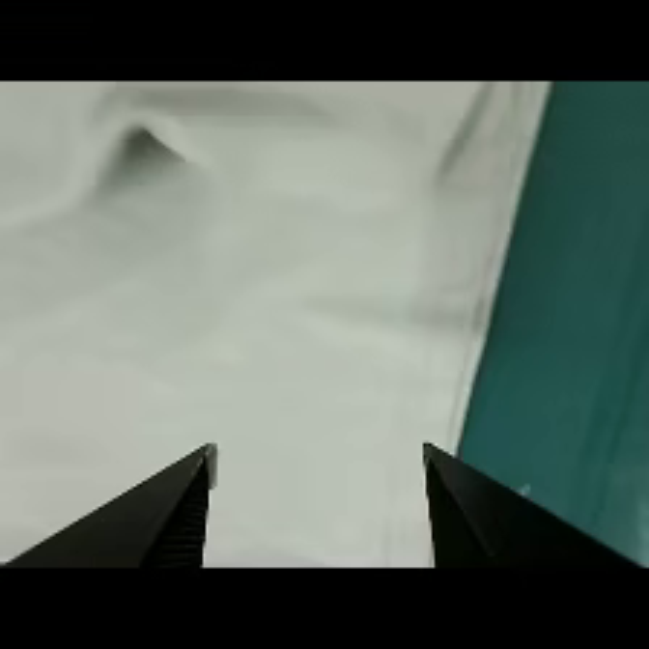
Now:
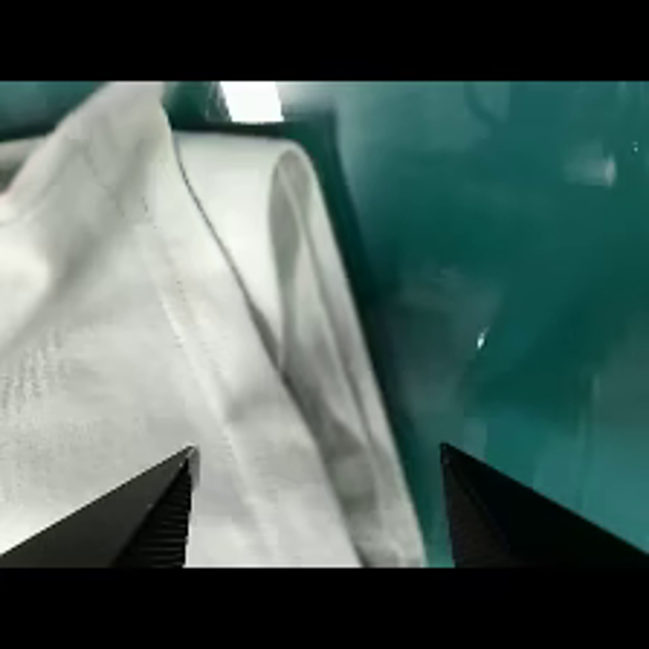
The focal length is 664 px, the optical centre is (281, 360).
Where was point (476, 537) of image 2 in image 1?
on the gripper
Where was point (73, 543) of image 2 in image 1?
on the gripper
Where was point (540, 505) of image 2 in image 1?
on the gripper
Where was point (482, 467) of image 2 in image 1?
on the gripper
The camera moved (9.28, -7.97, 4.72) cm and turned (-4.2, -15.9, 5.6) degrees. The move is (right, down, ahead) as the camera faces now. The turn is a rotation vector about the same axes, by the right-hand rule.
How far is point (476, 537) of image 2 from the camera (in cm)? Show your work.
Same point in image 1: it moves with the camera, so can't triangulate
Estimated depth: about 14.2 cm
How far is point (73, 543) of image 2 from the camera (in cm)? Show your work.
Same point in image 1: it moves with the camera, so can't triangulate
Estimated depth: about 11.5 cm
